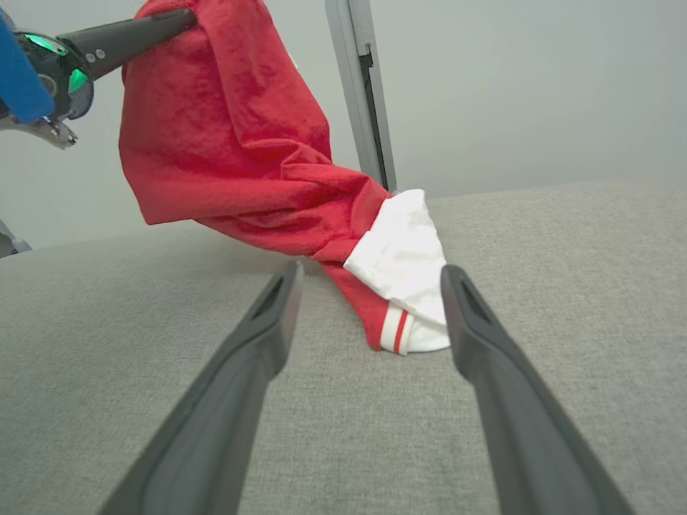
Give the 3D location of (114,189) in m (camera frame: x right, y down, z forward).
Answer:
(-0.509, -0.152, 0.818)

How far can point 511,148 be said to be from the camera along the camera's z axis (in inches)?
22.91

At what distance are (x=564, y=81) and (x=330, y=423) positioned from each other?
0.596 metres

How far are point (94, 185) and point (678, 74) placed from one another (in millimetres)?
1126

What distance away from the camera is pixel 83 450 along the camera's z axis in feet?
0.695

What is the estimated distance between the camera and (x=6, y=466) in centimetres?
21.7

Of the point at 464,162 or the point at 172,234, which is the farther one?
the point at 464,162

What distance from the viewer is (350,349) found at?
0.732ft

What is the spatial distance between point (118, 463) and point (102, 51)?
234mm

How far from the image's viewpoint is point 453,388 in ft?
0.608

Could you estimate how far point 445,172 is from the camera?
0.635m

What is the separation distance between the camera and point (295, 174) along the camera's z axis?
0.261 m

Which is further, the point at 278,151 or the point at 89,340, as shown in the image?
the point at 89,340

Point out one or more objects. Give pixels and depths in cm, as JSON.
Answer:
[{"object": "grey metal post", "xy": [359, 86], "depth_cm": 59.3}, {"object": "garment", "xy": [226, 144], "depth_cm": 26.3}]

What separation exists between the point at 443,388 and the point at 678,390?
117 mm

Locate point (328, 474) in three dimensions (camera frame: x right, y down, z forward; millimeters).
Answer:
(-7, 104, 167)

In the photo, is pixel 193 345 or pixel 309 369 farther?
pixel 193 345

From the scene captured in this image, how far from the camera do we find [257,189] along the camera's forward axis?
26.0 cm
